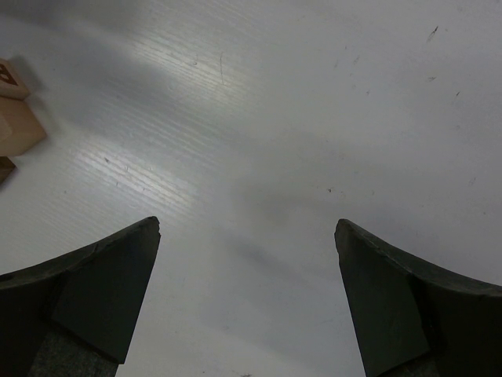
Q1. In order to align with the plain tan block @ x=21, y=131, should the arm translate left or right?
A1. Left for the plain tan block @ x=21, y=131.

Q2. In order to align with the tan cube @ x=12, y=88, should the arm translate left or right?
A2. Left for the tan cube @ x=12, y=88.

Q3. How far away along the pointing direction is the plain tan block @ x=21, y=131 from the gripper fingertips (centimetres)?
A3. About 7.7 cm.

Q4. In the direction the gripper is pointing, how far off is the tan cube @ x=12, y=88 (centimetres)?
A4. Close to 10.5 cm.

